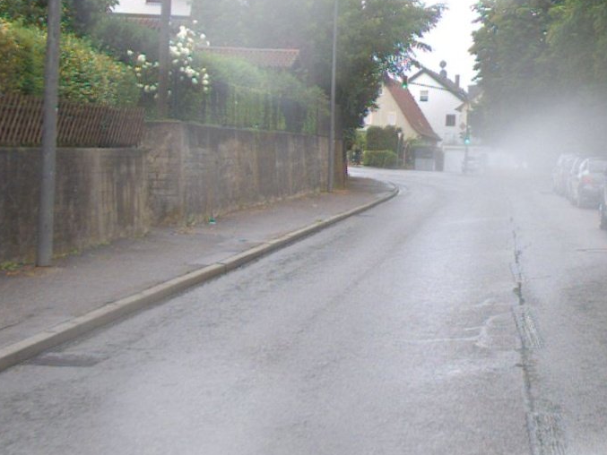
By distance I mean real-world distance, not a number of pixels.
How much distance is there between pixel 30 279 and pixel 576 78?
58564mm

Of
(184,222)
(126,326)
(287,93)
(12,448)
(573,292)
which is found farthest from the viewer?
(287,93)

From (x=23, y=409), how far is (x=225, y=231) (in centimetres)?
1611

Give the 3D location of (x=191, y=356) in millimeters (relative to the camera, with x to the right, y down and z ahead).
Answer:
(-822, 911, 11175)

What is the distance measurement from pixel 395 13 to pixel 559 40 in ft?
78.9

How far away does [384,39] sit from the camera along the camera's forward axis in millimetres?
51741

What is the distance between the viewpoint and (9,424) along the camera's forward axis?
8486 mm

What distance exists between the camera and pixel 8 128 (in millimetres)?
17271

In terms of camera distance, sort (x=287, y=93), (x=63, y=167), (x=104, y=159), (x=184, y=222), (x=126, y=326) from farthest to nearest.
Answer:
(x=287, y=93) → (x=184, y=222) → (x=104, y=159) → (x=63, y=167) → (x=126, y=326)

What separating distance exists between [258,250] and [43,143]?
11.9 feet

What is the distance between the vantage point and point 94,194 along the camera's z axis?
20504 millimetres

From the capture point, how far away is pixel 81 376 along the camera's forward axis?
1025 centimetres

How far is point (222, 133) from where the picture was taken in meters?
29.9

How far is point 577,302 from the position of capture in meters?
14.6

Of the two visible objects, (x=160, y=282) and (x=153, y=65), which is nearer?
(x=160, y=282)

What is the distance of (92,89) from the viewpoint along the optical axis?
20.8m

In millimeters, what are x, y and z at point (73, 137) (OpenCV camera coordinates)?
(-3006, -1154, 19790)

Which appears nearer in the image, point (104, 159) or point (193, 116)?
point (104, 159)

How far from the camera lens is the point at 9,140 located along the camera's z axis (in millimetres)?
17436

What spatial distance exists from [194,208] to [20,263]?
9654mm

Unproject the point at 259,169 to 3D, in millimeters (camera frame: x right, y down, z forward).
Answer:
(-1001, -1296, 34342)

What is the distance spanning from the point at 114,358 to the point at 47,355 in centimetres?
48

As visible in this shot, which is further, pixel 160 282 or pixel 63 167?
pixel 63 167
